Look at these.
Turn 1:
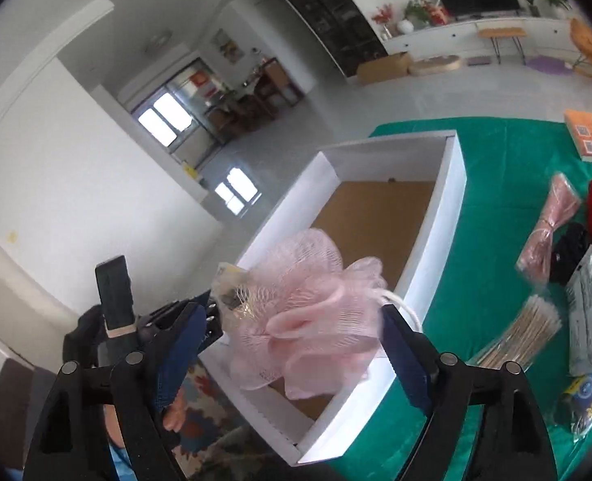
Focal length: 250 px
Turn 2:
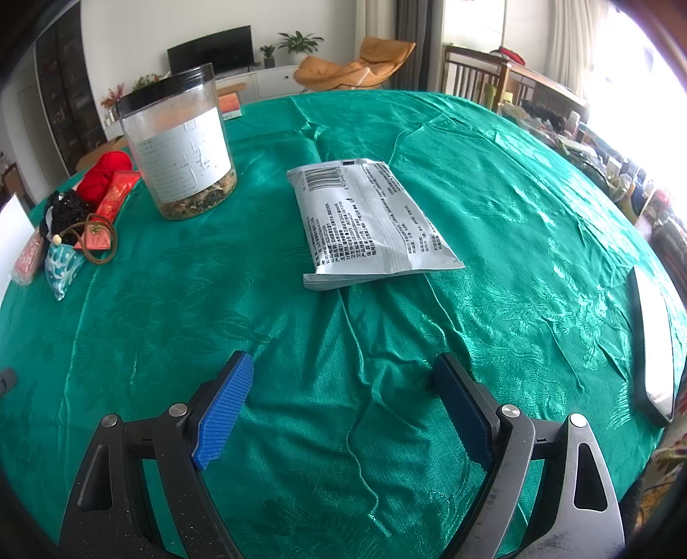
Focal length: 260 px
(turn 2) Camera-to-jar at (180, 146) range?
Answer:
approximately 0.14 meters
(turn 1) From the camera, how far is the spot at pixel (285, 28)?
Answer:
approximately 3.15 meters
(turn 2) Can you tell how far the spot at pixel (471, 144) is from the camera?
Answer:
approximately 0.28 meters
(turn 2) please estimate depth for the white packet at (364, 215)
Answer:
approximately 0.15 meters
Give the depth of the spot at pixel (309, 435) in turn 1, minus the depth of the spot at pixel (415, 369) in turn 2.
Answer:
0.07 meters
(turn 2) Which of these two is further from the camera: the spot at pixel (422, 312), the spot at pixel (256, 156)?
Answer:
the spot at pixel (256, 156)
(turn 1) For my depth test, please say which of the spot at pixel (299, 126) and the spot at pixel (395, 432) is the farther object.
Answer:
the spot at pixel (299, 126)
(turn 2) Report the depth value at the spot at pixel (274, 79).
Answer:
approximately 1.95 meters
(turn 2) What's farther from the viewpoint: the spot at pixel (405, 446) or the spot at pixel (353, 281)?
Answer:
the spot at pixel (353, 281)
